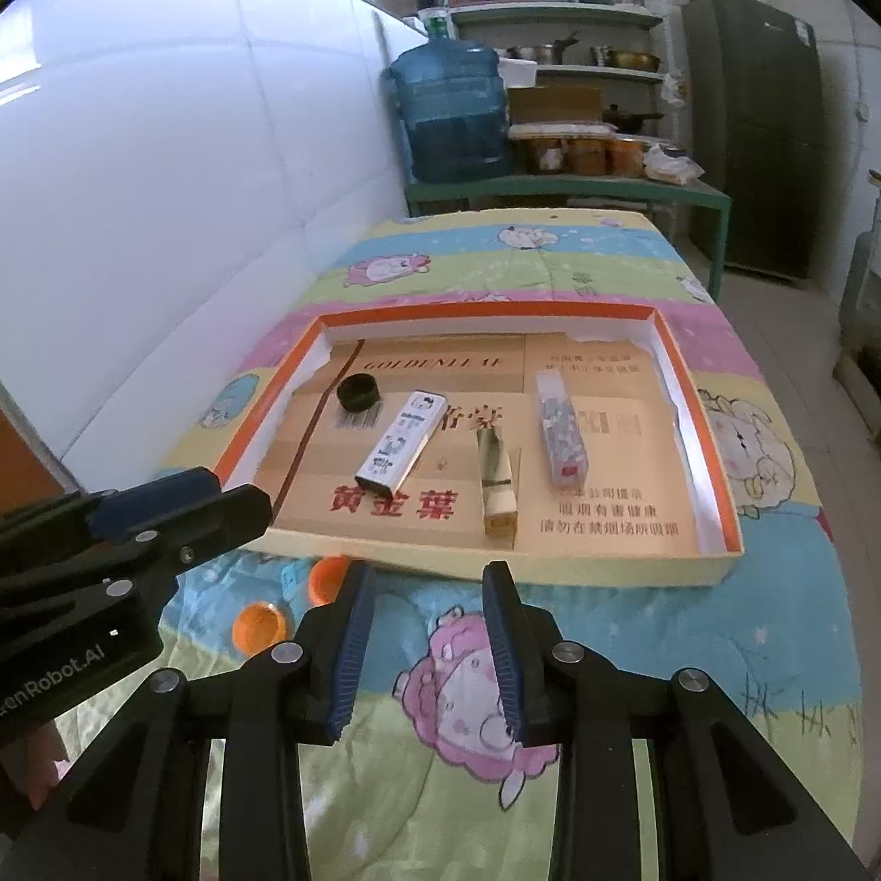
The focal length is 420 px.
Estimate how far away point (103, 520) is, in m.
0.12
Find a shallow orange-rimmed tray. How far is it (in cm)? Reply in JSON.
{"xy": [480, 312], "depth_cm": 33.3}
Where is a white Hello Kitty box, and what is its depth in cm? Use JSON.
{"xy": [402, 448], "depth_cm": 25.2}
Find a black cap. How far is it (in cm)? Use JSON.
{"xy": [360, 392], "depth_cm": 29.5}
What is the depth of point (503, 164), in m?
0.82
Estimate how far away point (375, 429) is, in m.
0.28
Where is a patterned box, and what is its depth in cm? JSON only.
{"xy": [560, 430], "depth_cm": 23.1}
